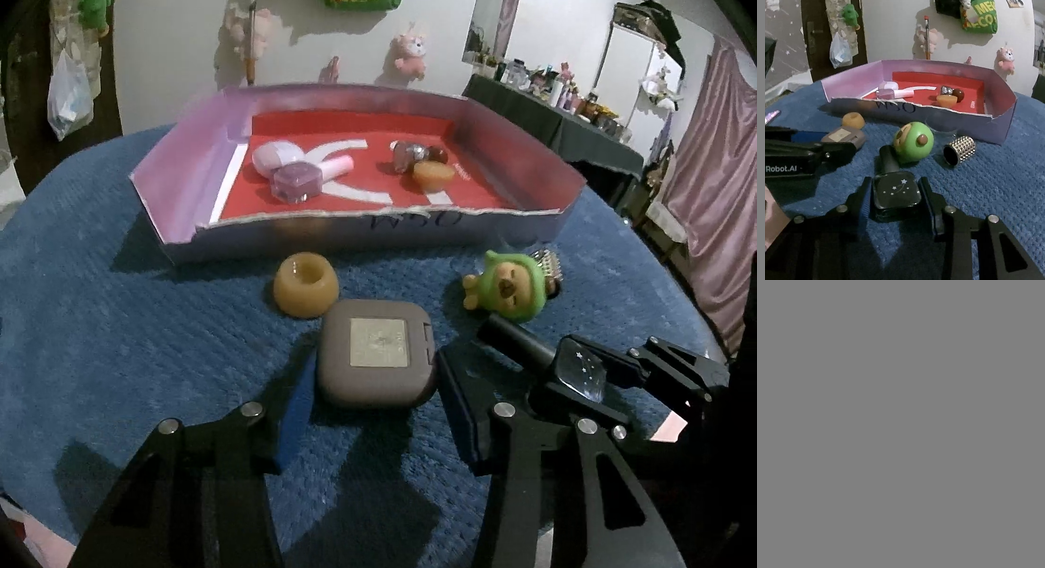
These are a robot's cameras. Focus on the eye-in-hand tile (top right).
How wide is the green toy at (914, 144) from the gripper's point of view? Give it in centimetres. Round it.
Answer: 4
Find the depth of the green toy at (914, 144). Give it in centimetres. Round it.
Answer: 12
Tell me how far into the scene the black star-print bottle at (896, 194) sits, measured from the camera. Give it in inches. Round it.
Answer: 4
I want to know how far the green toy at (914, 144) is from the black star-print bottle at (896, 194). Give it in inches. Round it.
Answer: 2
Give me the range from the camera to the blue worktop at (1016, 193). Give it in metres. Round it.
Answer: 0.10
